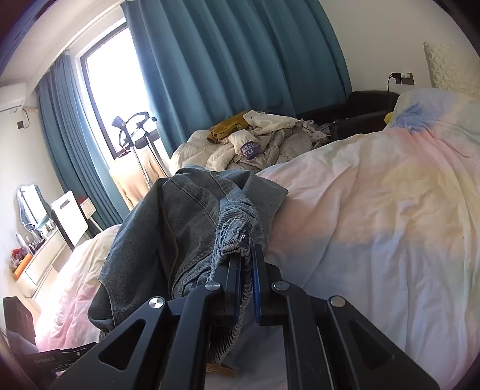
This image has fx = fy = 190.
Estimate the distance from the camera to the garment steamer stand seen at (128, 139). Tell me briefly. Close to 39.4 inches.
How much distance separates the camera from the black chair seen at (366, 108)? Use a full sentence. The camera is 42.9 inches from the black chair seen at (366, 108).
Camera distance of the point at (107, 216)? Tell me briefly. The point at (107, 216) sits about 57.9 inches away.
Is the point at (197, 142) less than 100 inches from the camera? yes
Can you tell if the point at (184, 205) is more than 19 inches away from the camera? no
Camera-to-point at (281, 144) range? Tell me briefly. The depth is 37.9 inches.
